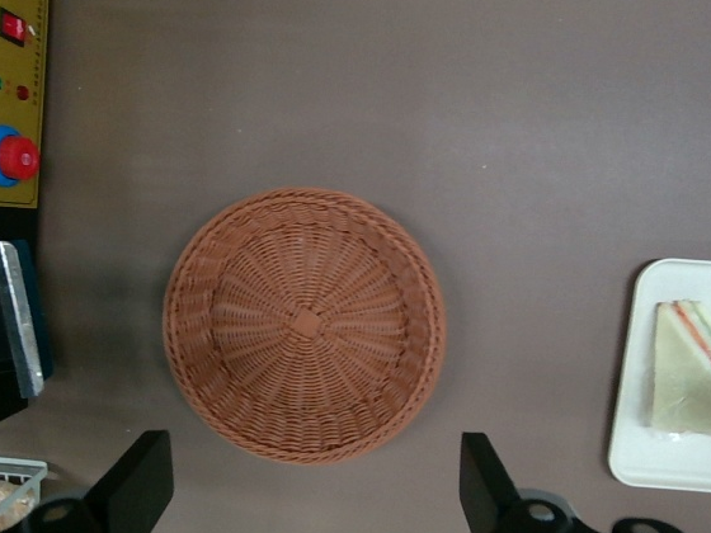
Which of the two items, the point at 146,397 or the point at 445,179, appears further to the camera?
the point at 146,397

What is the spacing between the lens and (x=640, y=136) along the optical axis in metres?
0.519

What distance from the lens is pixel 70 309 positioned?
1.864ft

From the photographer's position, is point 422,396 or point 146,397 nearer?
point 422,396

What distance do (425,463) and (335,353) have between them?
0.173 meters

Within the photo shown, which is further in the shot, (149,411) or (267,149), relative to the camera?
(149,411)

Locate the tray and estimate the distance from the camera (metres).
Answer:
(683, 460), 0.555 metres

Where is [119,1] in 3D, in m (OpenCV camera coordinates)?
(-0.249, -0.280, 0.527)

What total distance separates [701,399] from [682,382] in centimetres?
2.6

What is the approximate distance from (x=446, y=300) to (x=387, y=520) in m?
0.279

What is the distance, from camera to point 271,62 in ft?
1.731

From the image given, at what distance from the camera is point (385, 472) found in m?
0.576

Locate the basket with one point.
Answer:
(305,324)

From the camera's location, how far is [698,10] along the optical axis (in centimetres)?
50.3

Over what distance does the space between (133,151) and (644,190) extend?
21.82 inches

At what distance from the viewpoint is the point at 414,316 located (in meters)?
0.524

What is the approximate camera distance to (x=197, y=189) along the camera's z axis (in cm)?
54.6

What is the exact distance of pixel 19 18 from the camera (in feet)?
1.599

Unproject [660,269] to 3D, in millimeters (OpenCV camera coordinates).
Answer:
(331, 4, 531)
